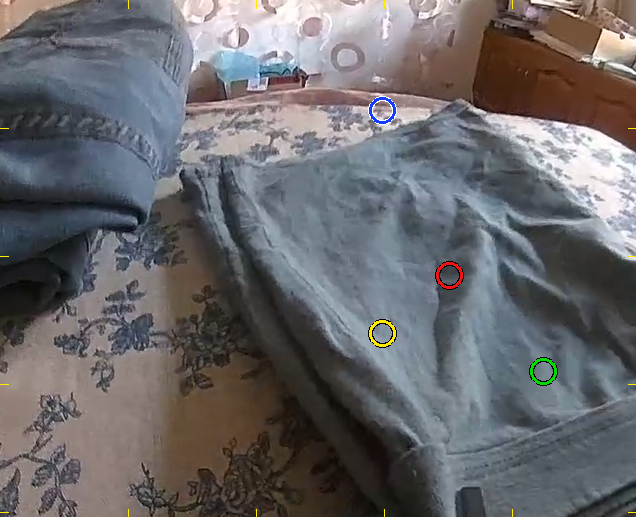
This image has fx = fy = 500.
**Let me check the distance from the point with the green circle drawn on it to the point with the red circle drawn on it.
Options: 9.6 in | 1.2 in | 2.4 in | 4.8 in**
2.4 in

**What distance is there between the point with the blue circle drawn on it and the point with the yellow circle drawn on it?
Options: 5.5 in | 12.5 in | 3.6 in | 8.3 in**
12.5 in

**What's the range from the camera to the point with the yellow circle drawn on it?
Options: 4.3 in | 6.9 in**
6.9 in

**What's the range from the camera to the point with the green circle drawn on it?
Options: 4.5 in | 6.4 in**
6.4 in

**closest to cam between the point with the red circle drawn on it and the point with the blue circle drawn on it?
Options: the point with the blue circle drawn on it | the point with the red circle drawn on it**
the point with the red circle drawn on it

